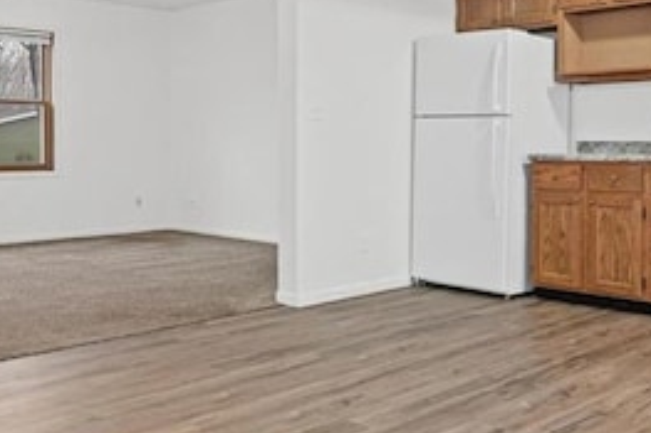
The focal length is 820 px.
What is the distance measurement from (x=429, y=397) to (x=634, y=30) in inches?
128

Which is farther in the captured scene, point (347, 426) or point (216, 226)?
point (216, 226)

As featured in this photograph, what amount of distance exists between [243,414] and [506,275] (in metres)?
2.70

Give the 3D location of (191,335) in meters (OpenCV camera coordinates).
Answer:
(-0.71, 0.63, 4.51)

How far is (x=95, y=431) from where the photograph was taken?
305cm

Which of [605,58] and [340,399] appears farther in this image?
[605,58]

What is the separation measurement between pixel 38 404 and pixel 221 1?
6040 millimetres

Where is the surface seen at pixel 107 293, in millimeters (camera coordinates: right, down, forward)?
(-1454, 503, 5659)

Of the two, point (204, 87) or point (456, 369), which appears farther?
point (204, 87)

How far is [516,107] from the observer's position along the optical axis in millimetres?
5371

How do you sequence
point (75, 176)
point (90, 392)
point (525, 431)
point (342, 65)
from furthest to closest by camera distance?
1. point (75, 176)
2. point (342, 65)
3. point (90, 392)
4. point (525, 431)

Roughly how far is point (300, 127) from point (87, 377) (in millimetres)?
2124

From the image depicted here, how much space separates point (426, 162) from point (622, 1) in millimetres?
1702

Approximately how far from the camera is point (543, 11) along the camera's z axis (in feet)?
18.3

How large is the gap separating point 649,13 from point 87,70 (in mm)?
5813

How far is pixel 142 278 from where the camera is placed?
20.5 feet

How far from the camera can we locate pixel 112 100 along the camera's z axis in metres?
8.95

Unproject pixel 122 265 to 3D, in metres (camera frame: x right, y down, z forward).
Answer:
(-1.65, 0.39, 6.85)

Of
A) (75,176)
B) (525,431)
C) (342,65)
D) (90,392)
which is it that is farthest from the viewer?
(75,176)

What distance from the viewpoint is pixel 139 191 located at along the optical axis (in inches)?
365

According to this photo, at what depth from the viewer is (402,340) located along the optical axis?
4.34 metres

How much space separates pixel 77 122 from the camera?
872 centimetres

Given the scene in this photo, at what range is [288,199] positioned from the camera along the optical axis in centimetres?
527
